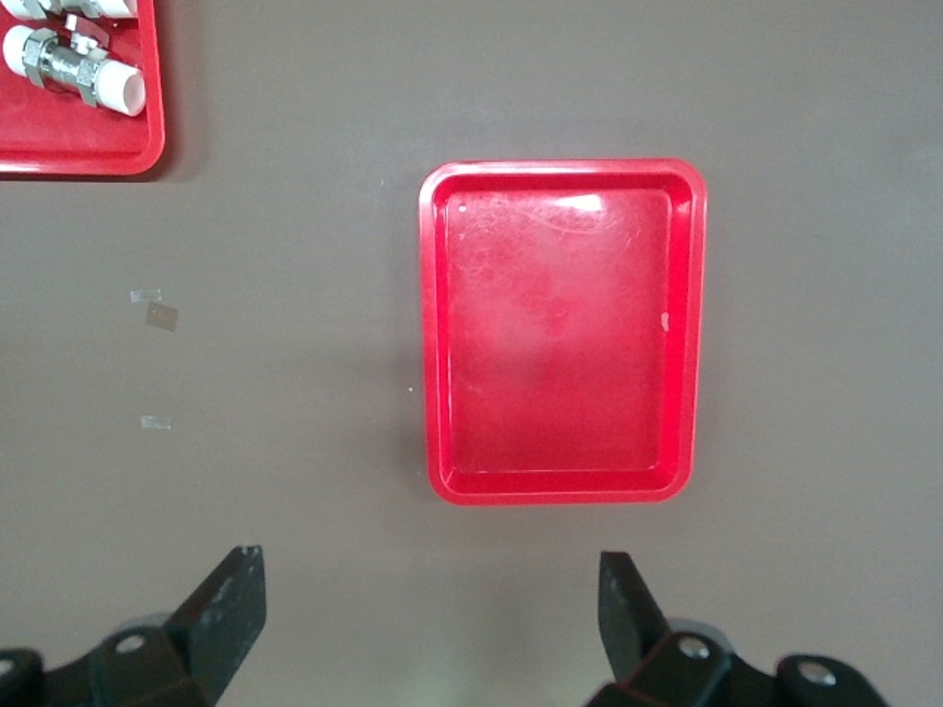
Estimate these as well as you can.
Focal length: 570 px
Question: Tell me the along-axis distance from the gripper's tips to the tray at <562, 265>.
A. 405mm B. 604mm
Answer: A

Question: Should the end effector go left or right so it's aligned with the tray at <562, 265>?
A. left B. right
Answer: B

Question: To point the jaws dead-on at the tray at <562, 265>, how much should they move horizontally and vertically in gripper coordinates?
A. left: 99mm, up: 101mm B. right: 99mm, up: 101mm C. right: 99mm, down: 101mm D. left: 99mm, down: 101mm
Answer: B

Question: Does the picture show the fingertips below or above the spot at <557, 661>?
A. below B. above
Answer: B

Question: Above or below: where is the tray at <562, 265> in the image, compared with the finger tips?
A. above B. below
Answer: A

